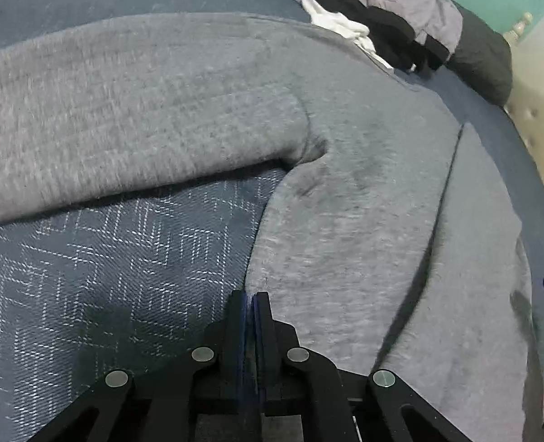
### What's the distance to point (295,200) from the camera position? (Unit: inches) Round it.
6 inches.

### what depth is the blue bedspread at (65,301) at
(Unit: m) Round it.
0.09 metres.

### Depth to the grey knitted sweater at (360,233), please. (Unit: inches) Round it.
6 inches.

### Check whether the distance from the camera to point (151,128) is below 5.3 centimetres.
No.

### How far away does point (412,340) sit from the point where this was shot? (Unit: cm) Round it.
14 centimetres.

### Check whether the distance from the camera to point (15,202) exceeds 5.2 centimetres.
Yes.

